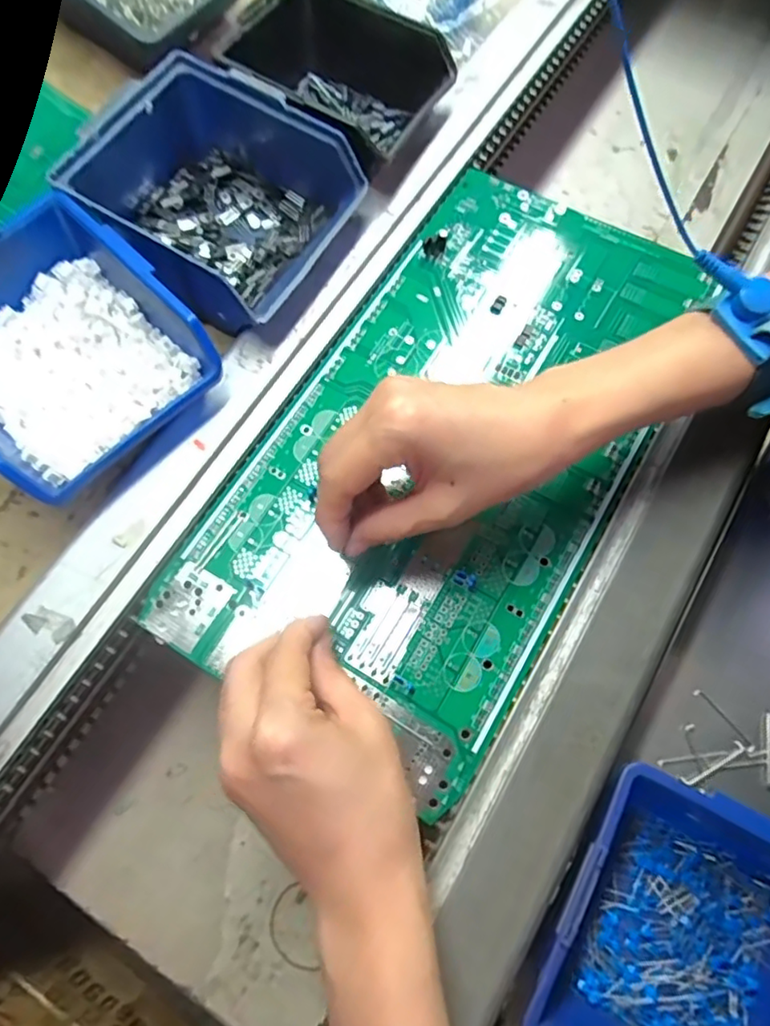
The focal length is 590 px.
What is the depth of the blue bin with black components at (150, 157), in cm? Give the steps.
Endpoints: (125, 98), (313, 268)
True size ~ 15.2 cm
Apparent size = sqrt((313 - 125)**2 + (268 - 98)**2) = 253 px
Depth = focal length * true size / apparent size = 590 * 15.2 / 253 = 35.4 cm
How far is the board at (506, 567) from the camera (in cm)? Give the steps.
Endpoints: (540, 195), (217, 673)
True size ~ 33.1 cm
Apparent size = sqrt((540 - 217)**2 + (673 - 195)**2) = 577 px
Depth = focal length * true size / apparent size = 590 * 33.1 / 577 = 33.8 cm
